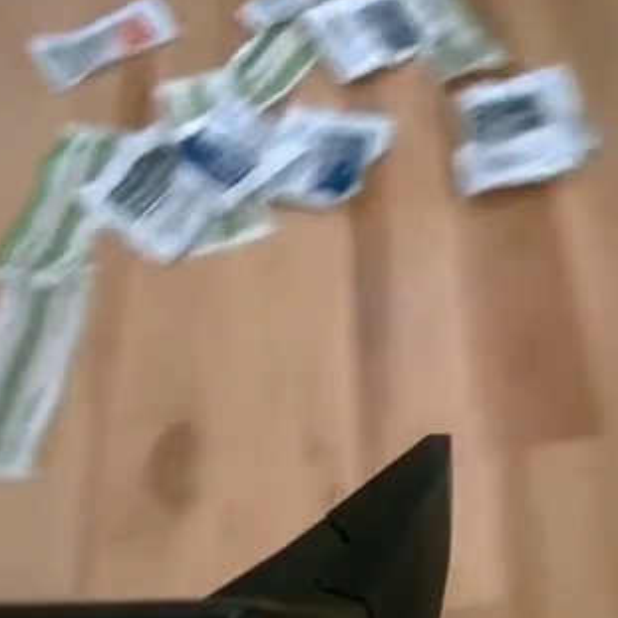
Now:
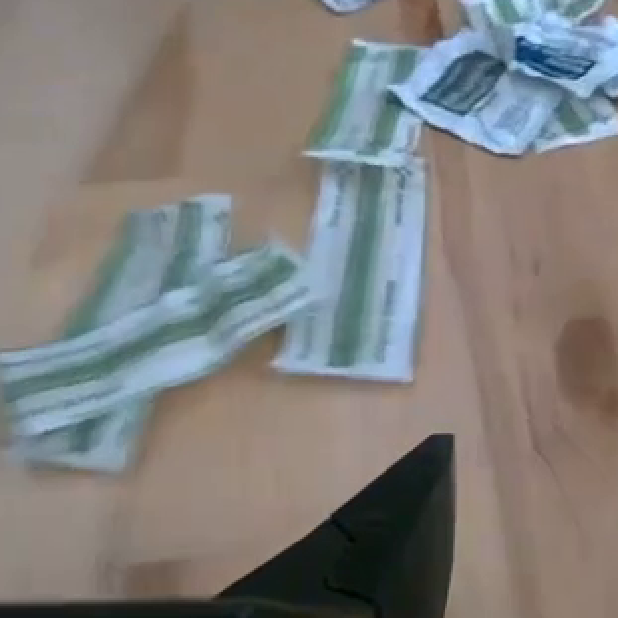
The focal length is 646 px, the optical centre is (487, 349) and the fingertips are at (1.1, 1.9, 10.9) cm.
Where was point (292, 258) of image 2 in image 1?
out of view
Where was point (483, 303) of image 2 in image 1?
[105, 409]
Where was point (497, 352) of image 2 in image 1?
[105, 453]
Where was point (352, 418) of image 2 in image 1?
out of view
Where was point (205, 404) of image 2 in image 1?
out of view
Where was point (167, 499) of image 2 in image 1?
out of view
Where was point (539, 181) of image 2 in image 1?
[184, 291]
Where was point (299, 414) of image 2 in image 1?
out of view
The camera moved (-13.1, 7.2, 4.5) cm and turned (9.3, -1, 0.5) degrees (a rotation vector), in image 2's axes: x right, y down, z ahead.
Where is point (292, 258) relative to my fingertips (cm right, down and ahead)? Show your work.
Same point in image 1: out of view, so can't triangulate
Depth ≈ 18.3 cm
Right of the camera = (x - centre x) × depth / focal length = (292 - 487) × 18.3 / 646 = -5.5 cm
Down from the camera = (y - centre y) × depth / focal length = (258 - 349) × 18.3 / 646 = -2.6 cm
Offset = (right, down, depth) - fingertips = (-5.5, -2.6, 18.3) - (1.1, 1.9, 10.9) = (-6.6, -4.5, 7.4) cm
Would closing now pinch that exact spot? no
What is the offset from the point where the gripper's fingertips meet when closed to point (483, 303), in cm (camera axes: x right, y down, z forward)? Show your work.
Same point in image 1: (105, 409)
Lens distortion: small
With the camera's turn undone = (105, 409) rotated by (-9.3, 1, -0.5) degrees = (110, 520)
Parallax in x = 110 - 483 = -373 px
Pixels from centre = 110 - 487 = -377 px
Depth = (focal length × move right - pixels from centre × move ahead) / parallax = (646 × (-13.1) - (-377) × 4.5) / (-373) = (-8462.6 - (-1696.5)) / (-373) = -6766.1 / (-373) = 18.1 cm
Right of the camera = (x - centre x) × depth / focal length = (483 - 487) × 18.1 / 646 = -0.1 cm
Down from the camera = (y - centre y) × depth / focal length = (303 - 349) × 18.1 / 646 = -1.3 cm
Offset = (right, down, depth) - fingertips = (-0.1, -1.3, 18.1) - (1.1, 1.9, 10.9) = (-1.2, -3.2, 7.2) cm
Would closing now pinch that exact spot? no
